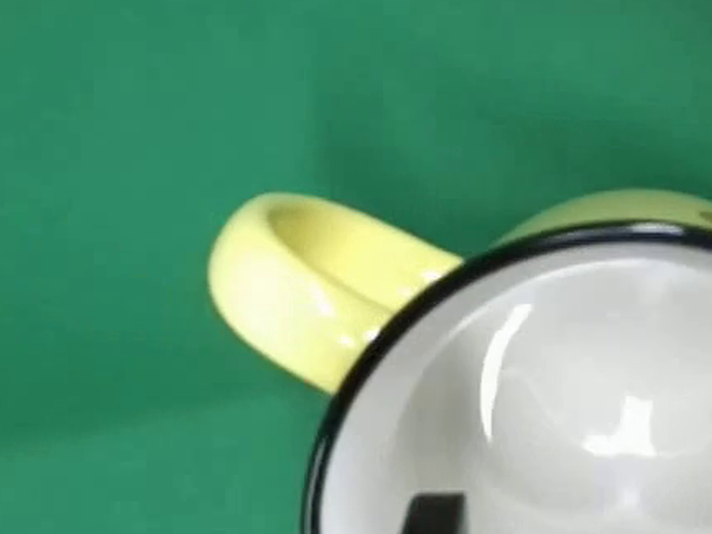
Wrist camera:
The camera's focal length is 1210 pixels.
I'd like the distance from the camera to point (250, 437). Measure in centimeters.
27.1 centimeters
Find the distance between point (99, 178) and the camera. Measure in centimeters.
26.8 centimeters
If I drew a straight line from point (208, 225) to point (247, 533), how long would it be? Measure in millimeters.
70 millimeters
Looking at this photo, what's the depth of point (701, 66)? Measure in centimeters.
23.3 centimeters
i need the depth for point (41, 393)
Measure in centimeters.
28.1 centimeters
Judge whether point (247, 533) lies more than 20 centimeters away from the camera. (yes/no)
yes
